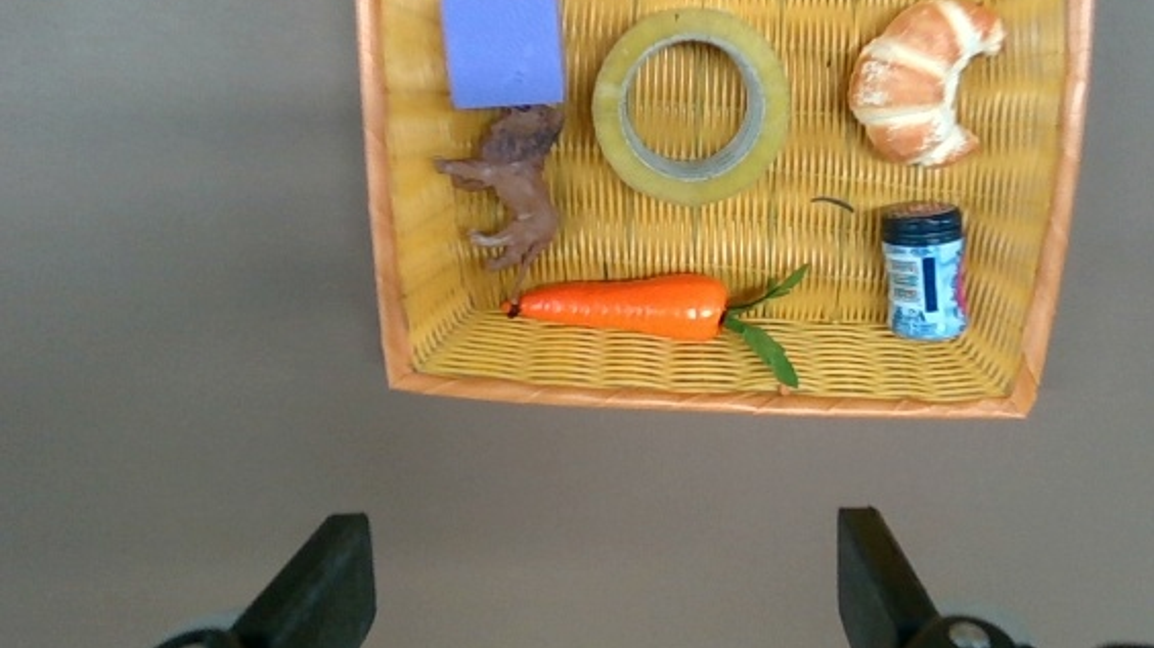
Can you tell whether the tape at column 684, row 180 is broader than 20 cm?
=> No
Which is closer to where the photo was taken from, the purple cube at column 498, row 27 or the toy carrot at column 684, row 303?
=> Going with the purple cube.
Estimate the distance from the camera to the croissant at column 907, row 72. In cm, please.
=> 44.3 cm, roughly.
